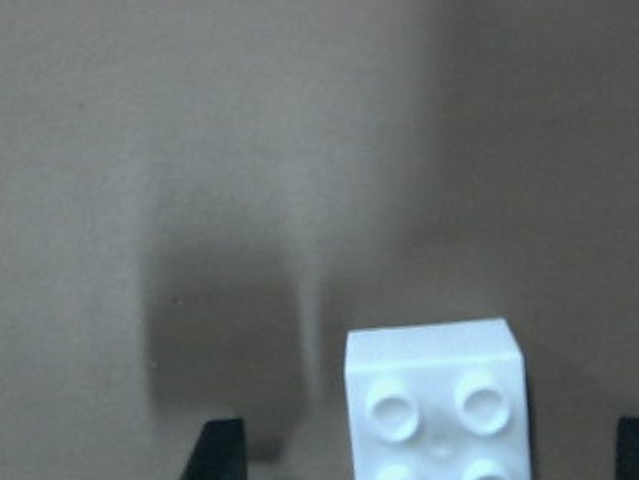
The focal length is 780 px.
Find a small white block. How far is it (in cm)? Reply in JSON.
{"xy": [433, 391], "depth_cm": 14.1}
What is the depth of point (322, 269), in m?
0.157
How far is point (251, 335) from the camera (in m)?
0.159
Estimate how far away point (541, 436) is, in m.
0.163
